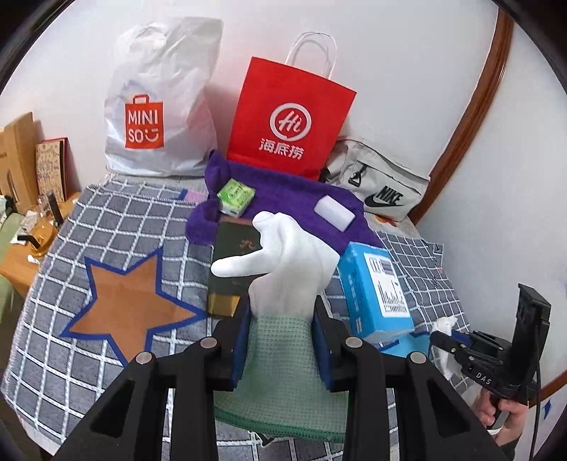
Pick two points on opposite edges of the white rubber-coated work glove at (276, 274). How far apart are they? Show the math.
Real span ≈ 5.1 cm
Edges: (250, 304), (312, 235)
Span in pixels = √((312 - 250)² + (304 - 235)²) = 93 px
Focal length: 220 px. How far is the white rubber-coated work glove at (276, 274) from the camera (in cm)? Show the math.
Distance from the camera = focal length · real span / span in pixels = 220 · 5.1 / 93 = 12.1 cm
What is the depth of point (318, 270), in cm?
11.6
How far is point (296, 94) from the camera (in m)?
0.350
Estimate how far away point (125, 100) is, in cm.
23.7
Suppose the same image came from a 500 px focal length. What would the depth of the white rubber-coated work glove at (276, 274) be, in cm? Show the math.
Distance from the camera = focal length · real span / span in pixels = 500 · 5.1 / 93 = 27.4 cm
